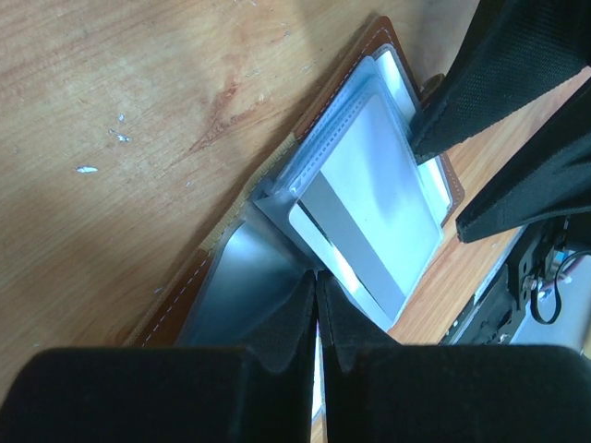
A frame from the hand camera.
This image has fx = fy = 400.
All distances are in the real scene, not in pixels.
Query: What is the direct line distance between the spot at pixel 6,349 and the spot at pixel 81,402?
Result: 7.9 centimeters
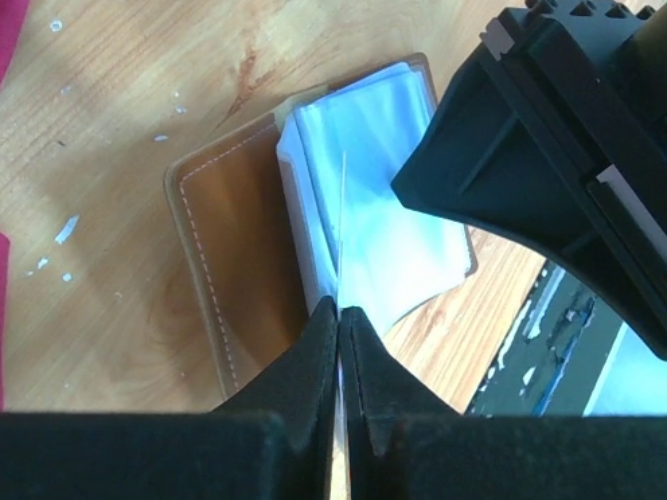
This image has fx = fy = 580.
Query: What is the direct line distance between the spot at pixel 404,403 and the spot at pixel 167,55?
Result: 13.5 centimeters
